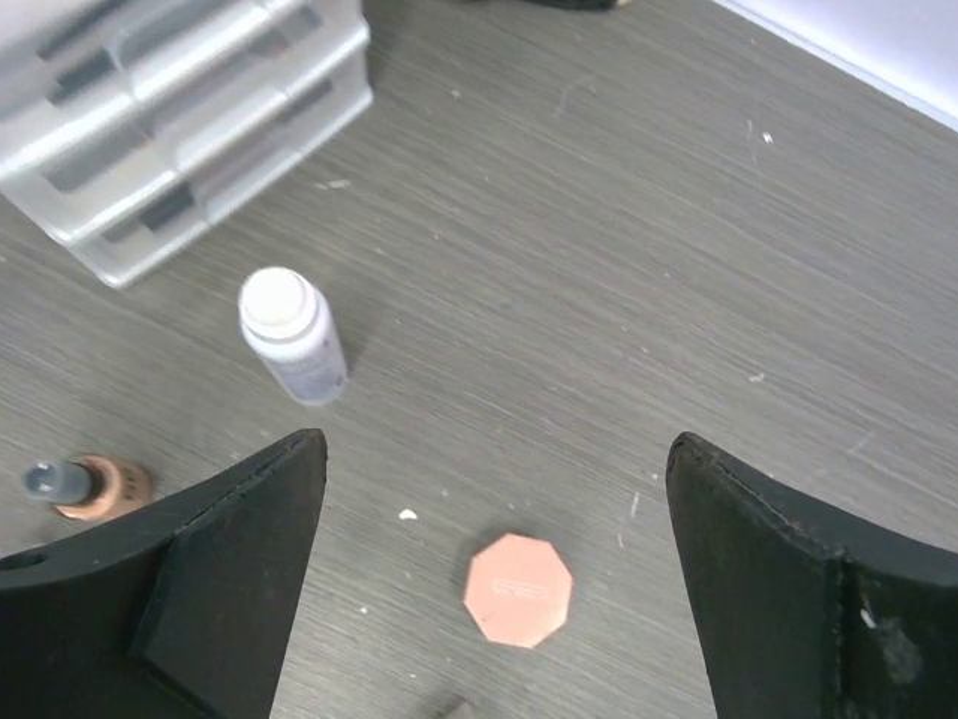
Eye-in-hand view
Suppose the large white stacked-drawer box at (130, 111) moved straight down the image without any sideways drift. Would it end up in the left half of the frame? Yes.
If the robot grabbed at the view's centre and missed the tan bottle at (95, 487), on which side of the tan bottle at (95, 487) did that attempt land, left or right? Right.
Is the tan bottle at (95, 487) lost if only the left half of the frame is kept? No.
